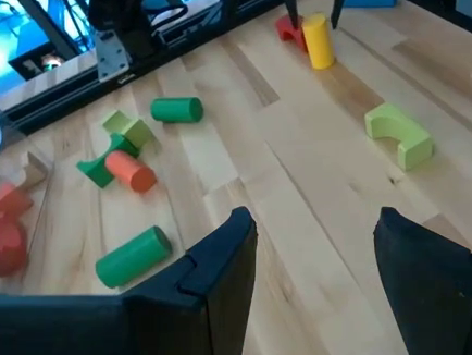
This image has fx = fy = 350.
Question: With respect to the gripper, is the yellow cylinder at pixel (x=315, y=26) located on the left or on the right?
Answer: Right.

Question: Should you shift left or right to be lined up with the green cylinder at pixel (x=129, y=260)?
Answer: Left.

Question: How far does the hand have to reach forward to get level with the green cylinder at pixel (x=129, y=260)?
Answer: 16.9 centimeters.

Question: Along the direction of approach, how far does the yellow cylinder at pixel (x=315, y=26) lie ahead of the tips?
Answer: 33.9 centimeters.

